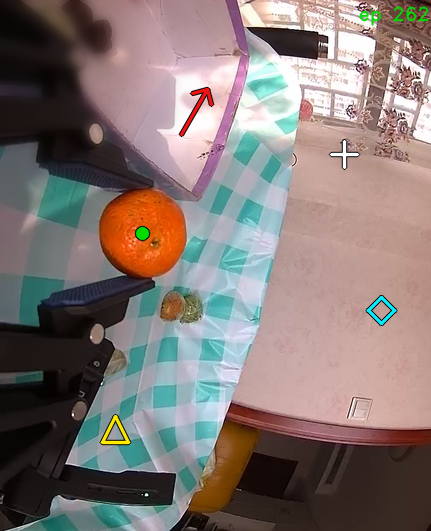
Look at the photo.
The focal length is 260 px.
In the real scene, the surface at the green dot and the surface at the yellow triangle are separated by 476 mm, point to point.
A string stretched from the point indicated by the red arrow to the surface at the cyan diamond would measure 1045 mm.
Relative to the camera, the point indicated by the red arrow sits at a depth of 290 mm.
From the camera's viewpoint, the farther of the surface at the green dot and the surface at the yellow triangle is the surface at the yellow triangle.
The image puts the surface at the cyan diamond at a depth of 936 mm.
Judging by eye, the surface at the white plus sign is 1031 mm from the camera.
